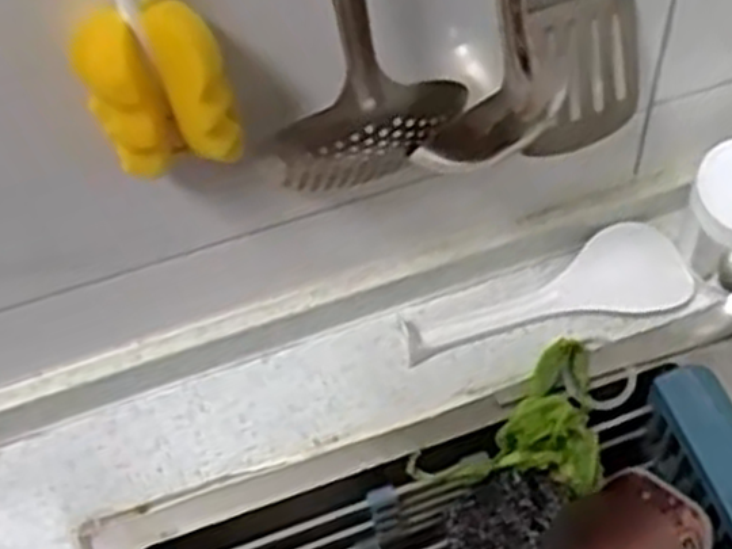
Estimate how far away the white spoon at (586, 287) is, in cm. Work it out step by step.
Opposite edges: (401, 326), (689, 267)
Physical size across the line of sight: about 18.8 cm
Size in pixels = sqrt((689 - 401)^2 + (326 - 267)^2) = 294 px
Focal length: about 1050 px
Depth = focal length * physical size / size in pixels = 1050 * 18.8 / 294 = 67.1 cm
